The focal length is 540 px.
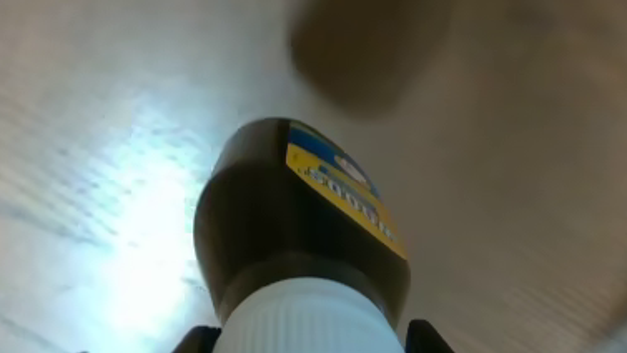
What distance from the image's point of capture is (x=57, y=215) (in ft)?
0.779

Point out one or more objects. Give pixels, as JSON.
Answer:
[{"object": "yellow label", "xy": [345, 195]}]

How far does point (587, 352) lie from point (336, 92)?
0.187 metres

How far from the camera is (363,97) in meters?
0.225

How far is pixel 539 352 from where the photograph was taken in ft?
0.912

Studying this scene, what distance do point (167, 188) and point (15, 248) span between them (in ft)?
0.255

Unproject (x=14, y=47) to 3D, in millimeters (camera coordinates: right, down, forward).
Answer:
(-120, -52, 209)

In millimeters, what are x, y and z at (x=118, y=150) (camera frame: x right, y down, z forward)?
(-83, -11, 227)

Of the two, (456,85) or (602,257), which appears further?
(602,257)

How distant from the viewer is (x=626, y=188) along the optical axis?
246 mm

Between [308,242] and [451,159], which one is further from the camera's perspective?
[451,159]

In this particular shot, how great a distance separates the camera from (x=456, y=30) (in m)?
0.216

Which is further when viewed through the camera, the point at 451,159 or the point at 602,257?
the point at 602,257

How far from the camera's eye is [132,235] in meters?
0.243

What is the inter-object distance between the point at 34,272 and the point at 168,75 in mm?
116

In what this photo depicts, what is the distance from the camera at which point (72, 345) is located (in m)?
0.264

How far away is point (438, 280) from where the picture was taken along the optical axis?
26.0 centimetres

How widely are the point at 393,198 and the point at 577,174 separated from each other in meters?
0.082
